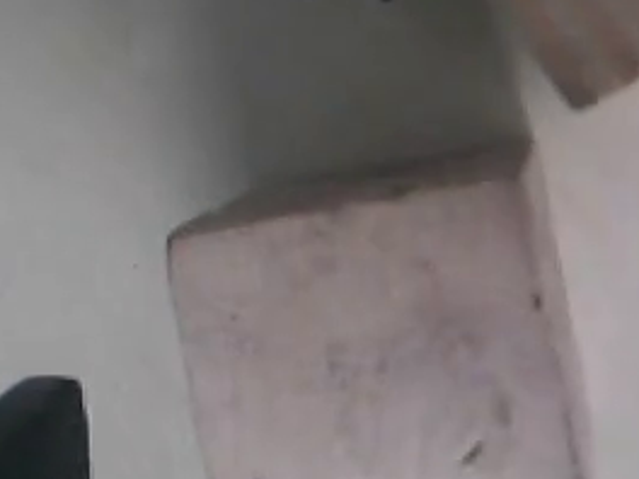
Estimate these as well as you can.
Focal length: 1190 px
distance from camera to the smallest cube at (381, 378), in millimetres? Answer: 124 millimetres
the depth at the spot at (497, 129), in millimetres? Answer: 155 millimetres
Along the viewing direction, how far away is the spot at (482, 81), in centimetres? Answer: 15.5 centimetres
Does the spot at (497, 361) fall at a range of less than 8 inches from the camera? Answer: Yep
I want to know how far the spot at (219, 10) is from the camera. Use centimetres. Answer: 16.2 centimetres
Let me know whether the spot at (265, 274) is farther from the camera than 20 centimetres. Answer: Nope
